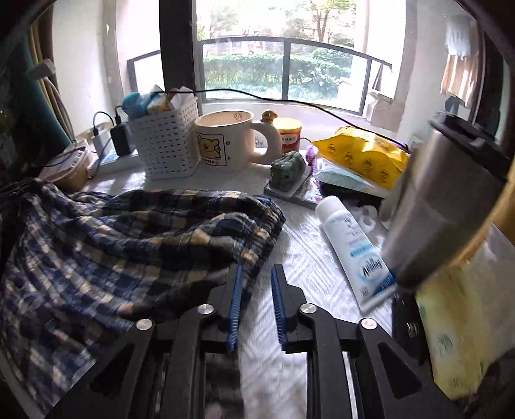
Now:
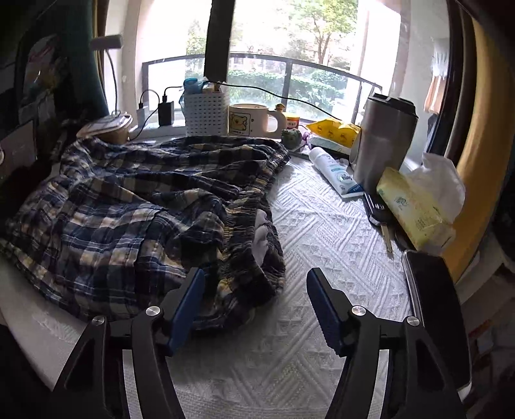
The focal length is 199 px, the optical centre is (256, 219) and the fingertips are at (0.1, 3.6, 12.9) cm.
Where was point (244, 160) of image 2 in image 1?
[197, 264]
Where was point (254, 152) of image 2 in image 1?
[212, 249]
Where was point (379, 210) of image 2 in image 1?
[412, 335]
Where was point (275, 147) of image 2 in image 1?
[256, 213]
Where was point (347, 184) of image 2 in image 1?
[372, 281]
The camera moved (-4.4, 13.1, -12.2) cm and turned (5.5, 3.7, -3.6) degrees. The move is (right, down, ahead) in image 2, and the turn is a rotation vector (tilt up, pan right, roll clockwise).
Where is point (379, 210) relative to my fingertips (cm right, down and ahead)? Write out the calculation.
Same point in image 1: (412, 335)
Lens distortion: too large to triangulate
Estimated depth ~ 22.5 cm
Right of the camera ~ 16.3 cm
Down from the camera ~ -1.2 cm
Offset = (right, down, depth) - fingertips = (16.3, -1.2, 22.5) - (0.1, 3.6, 12.9) = (16.2, -4.8, 9.6) cm
Would closing now pinch that exact spot? no
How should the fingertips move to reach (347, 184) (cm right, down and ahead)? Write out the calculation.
Same point in image 1: (372, 281)
Lens distortion: too large to triangulate
Estimated depth ~ 27.5 cm
Right of the camera ~ 13.9 cm
Down from the camera ~ -5.4 cm
Offset = (right, down, depth) - fingertips = (13.9, -5.4, 27.5) - (0.1, 3.6, 12.9) = (13.8, -9.0, 14.6) cm
Would closing now pinch that exact spot? no
